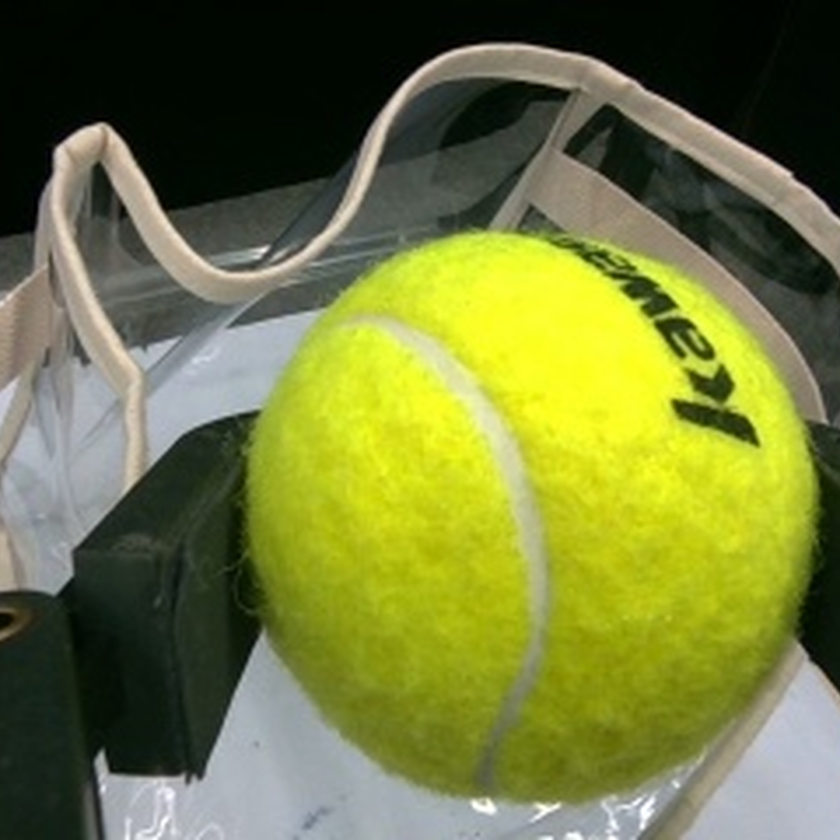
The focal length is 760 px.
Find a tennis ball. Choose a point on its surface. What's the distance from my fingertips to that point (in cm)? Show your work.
Where the fingertips would meet: pixel (510, 463), depth ≈ 11.2 cm
Tennis ball: pixel (530, 481), depth ≈ 6.6 cm
Forward = object depth − fingertip depth = 6.6 − 11.2 = -4.6 cm
Right of the fingertips ≈ -0.2 cm
Down from the fingertips ≈ -0.1 cm
Total distance = √(forward² + right² + down²) = √((-4.6)² + (-0.2)² + (-0.1)²) = 4.6 cm
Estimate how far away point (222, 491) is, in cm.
8.1
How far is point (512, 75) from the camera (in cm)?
24.6
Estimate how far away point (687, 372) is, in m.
0.07
